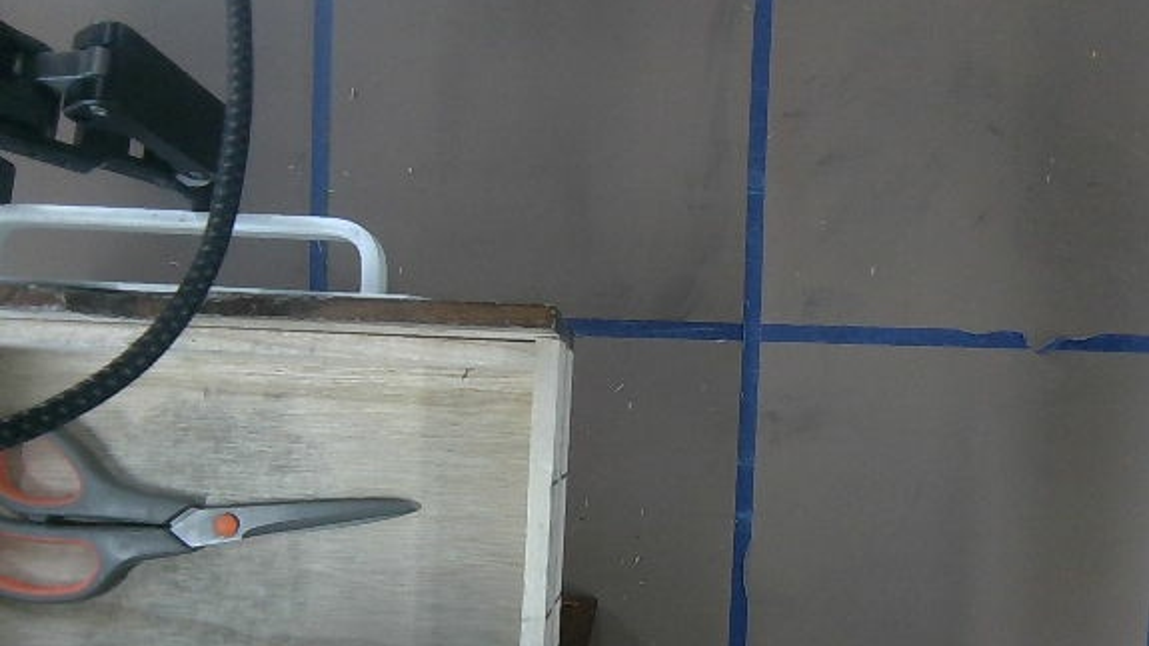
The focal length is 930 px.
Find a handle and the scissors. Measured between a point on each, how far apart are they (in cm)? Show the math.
Handle: pixel (50, 563), depth ≈ 40.0 cm
Scissors: pixel (86, 529), depth ≈ 39.6 cm
Offset across the image ≈ 2.3 cm
Depth offset = 40.0 − 39.6 = 0.4 cm
Distance = √(offset across the image² + depth offset²) = √(2.3² + 0.4²) = 2.3 cm
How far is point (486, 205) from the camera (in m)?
0.516
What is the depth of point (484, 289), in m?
0.519
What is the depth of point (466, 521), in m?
0.405
